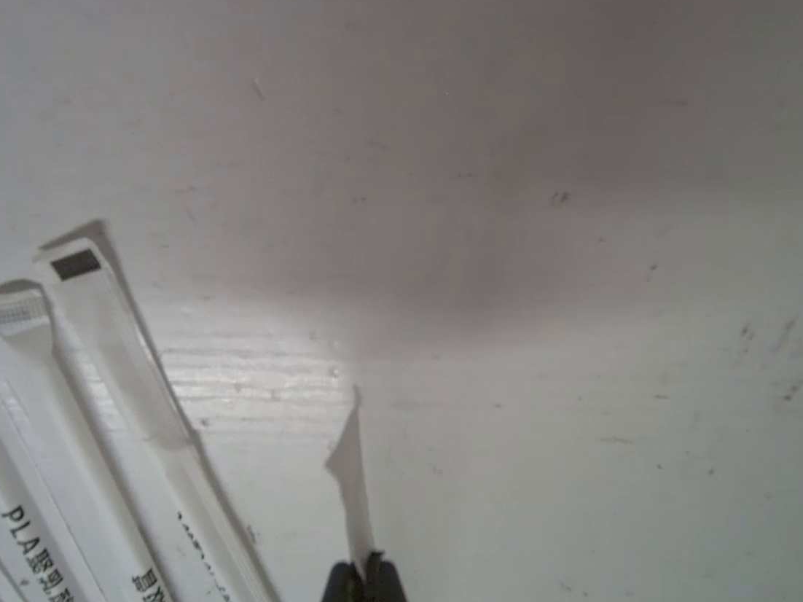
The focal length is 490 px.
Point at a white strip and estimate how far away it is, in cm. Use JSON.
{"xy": [76, 473], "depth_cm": 13.4}
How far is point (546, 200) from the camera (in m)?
0.116
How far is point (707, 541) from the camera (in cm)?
16.3
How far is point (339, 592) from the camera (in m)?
0.087
